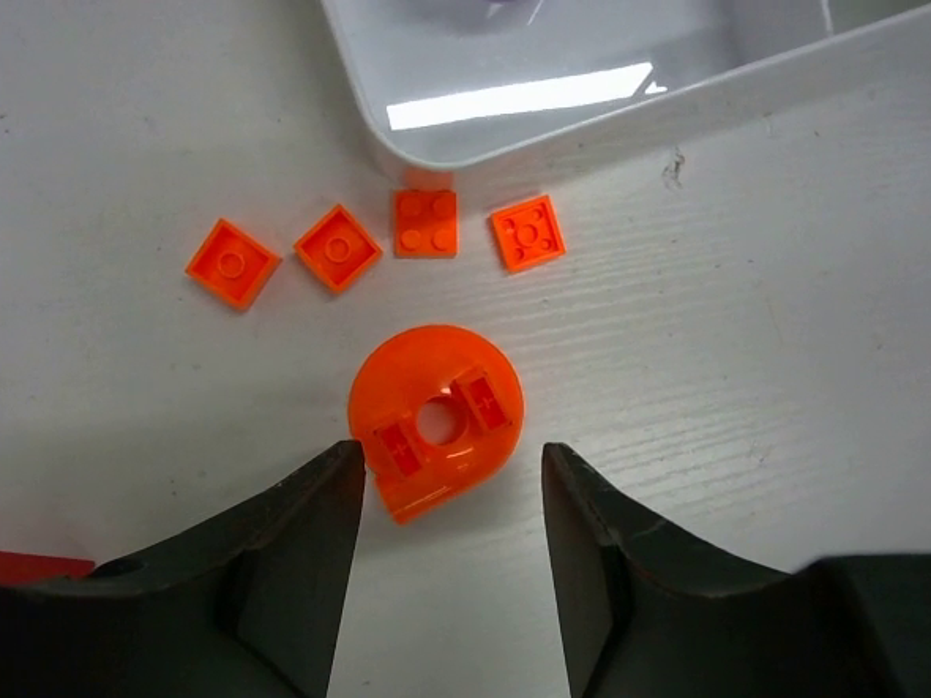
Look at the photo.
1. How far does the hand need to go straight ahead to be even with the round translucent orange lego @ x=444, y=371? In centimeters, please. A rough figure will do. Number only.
2
